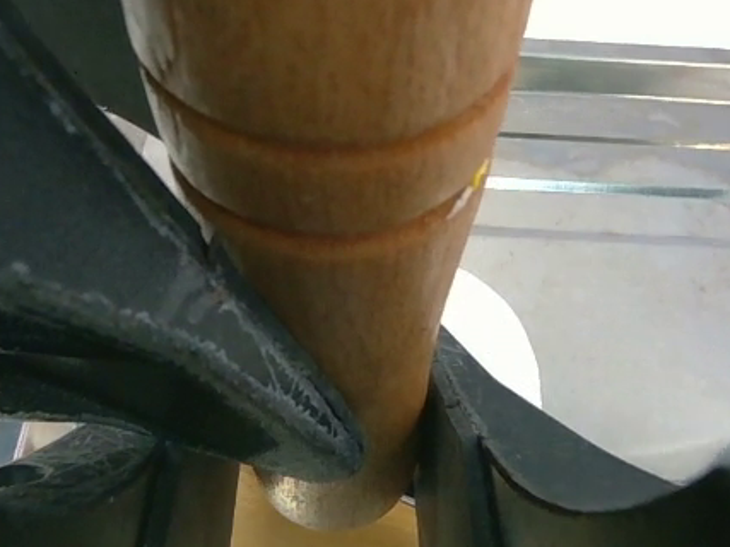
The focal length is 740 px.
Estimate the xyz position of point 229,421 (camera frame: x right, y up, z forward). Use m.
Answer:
(-0.012, -0.013, 0.067)

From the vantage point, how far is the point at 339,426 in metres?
0.082

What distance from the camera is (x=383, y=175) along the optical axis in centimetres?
5.7

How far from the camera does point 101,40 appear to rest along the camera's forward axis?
8.0 cm

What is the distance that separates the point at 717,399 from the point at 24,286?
0.220 metres

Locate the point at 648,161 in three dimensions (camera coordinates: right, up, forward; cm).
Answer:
(10.0, 4.0, 26.4)

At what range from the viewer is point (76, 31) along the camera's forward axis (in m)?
0.078

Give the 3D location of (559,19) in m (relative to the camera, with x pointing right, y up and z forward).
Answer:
(0.079, 0.104, 0.301)

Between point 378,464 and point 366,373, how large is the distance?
1.08 inches

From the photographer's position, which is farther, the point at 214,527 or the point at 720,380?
the point at 720,380

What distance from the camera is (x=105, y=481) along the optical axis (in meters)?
0.068

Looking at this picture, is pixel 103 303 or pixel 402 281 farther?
pixel 402 281

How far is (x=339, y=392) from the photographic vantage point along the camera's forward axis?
0.085 metres

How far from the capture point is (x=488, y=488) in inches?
2.89

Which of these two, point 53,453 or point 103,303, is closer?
point 103,303

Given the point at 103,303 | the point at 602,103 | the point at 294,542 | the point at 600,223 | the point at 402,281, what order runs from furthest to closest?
1. the point at 602,103
2. the point at 600,223
3. the point at 294,542
4. the point at 402,281
5. the point at 103,303

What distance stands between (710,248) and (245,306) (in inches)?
8.72

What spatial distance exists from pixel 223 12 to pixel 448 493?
6.4cm

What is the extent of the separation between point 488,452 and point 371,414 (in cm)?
1.6

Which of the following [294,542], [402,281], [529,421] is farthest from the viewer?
[294,542]

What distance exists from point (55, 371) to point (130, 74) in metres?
0.039

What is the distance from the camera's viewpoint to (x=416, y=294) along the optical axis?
7.4cm

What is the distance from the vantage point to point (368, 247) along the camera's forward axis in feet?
0.210
